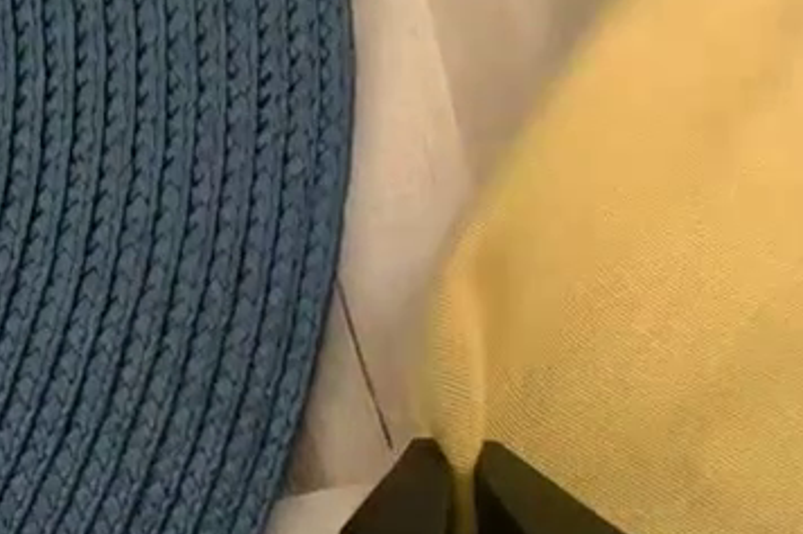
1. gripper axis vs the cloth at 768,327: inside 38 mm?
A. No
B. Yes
A
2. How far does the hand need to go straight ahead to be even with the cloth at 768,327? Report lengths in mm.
14 mm.
